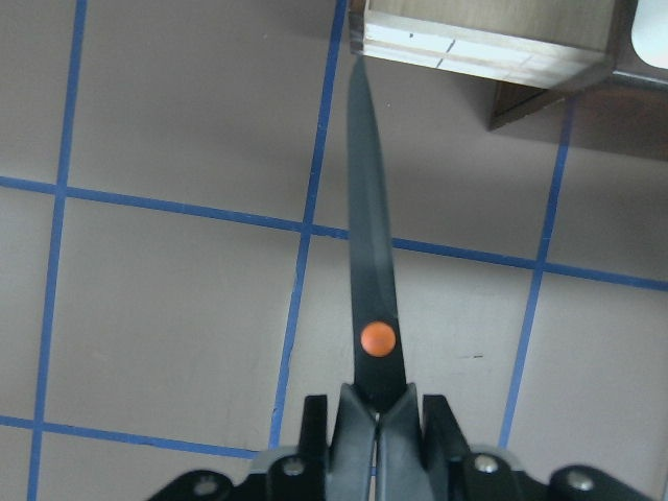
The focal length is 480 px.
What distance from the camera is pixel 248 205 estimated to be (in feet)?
1.555

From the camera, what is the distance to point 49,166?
46.4 cm

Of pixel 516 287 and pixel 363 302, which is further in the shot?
pixel 516 287

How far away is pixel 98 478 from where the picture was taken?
1.636 ft

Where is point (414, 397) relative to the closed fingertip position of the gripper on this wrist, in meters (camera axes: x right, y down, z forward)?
(0.011, -0.014, -0.016)

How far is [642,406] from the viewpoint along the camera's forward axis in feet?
1.670

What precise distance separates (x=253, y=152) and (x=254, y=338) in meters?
0.185

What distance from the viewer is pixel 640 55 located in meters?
0.262

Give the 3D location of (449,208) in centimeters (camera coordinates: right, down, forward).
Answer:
(11.0, -4.1, 48.0)

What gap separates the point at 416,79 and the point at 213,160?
212 mm

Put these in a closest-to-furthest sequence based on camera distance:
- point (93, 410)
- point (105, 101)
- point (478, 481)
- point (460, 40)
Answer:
point (478, 481) < point (460, 40) < point (105, 101) < point (93, 410)

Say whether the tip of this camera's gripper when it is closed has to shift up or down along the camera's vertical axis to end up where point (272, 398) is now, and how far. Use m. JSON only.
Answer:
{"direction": "down", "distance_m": 0.094}

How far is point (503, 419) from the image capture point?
0.505 m

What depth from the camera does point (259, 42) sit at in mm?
458

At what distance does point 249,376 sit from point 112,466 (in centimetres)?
17.2

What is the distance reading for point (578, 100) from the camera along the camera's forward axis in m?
0.318

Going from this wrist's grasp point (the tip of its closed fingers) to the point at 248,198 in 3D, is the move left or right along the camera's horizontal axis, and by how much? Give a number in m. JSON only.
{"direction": "left", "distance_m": 0.100}

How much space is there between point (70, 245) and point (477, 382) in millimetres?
432

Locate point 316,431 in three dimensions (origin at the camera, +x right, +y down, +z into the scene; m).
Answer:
(-0.006, 0.050, 0.132)

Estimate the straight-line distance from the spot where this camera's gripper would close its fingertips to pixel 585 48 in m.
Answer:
0.254

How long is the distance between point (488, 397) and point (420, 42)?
1.181ft

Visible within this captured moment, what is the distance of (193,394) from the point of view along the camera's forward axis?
492mm

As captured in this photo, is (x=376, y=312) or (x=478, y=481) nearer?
(x=478, y=481)

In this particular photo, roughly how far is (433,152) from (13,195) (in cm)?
41.1

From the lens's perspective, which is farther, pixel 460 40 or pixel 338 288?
pixel 338 288

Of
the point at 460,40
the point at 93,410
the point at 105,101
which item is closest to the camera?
the point at 460,40

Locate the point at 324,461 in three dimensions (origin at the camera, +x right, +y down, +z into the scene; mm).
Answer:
(-4, 53, 120)
